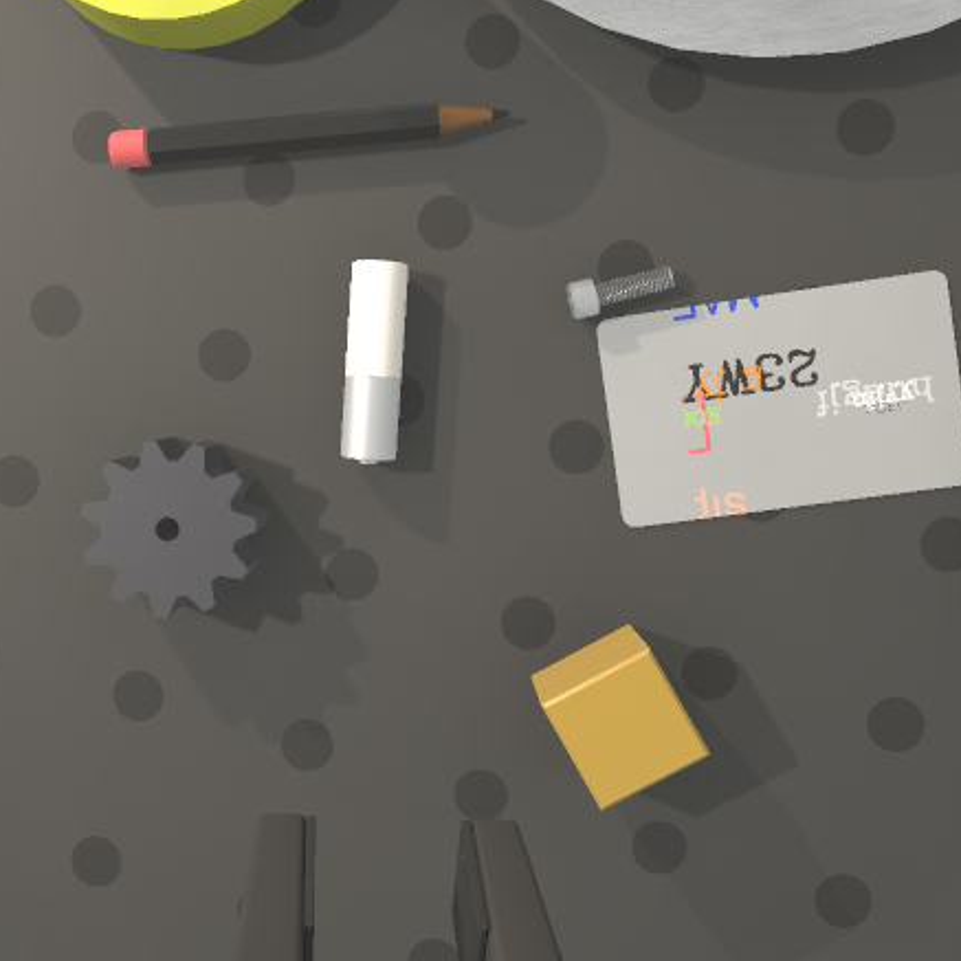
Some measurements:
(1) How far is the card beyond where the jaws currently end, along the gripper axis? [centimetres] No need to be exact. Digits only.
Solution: 16
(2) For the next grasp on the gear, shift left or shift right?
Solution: left
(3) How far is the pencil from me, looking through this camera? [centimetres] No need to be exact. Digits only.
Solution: 28
